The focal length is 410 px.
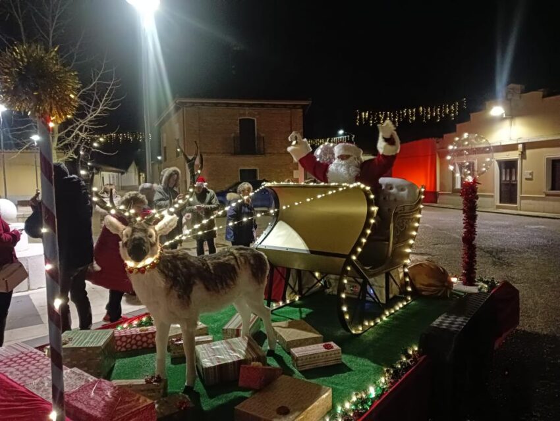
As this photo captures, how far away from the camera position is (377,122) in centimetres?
2520

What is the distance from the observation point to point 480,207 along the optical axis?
21.9 meters

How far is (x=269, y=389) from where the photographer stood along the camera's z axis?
3096mm

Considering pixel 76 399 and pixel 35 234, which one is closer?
pixel 76 399

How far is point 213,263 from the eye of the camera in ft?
11.5

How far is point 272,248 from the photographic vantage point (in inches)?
203

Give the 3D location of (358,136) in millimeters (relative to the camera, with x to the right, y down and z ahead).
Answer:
(6350, -5978, 33469)

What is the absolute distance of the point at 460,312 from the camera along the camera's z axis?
3.87 m

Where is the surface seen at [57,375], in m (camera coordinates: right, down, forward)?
(-1.06, 0.79, 1.98)

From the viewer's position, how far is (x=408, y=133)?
102ft

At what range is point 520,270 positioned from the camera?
8539 millimetres

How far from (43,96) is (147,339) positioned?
114 inches

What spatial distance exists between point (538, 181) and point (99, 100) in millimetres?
18676

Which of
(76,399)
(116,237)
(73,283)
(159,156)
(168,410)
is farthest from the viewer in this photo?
(159,156)

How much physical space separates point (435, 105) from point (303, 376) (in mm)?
21174

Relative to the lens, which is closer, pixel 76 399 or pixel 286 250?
pixel 76 399

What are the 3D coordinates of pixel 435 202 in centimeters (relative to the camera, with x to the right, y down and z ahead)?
(961, -47, 2570)

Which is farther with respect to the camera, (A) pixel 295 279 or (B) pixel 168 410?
(A) pixel 295 279

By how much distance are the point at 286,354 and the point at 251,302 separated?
718 mm

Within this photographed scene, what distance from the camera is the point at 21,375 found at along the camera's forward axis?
2752 millimetres

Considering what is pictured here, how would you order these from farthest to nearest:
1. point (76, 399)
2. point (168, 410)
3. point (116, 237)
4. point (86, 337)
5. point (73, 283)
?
point (116, 237), point (73, 283), point (86, 337), point (168, 410), point (76, 399)

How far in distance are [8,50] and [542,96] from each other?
2154 centimetres

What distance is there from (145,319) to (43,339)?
4.25 ft
